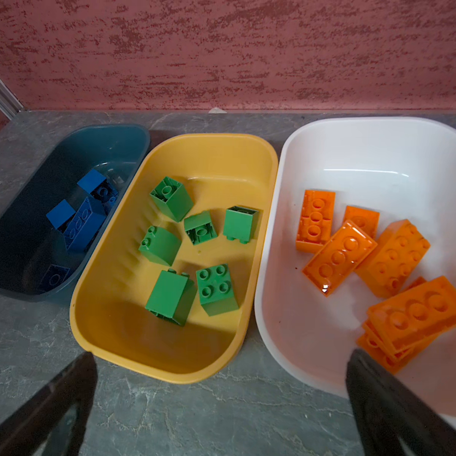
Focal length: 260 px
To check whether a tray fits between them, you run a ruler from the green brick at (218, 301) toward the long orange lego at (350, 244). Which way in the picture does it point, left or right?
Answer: right
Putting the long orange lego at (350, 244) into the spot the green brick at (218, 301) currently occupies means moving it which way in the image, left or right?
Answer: left
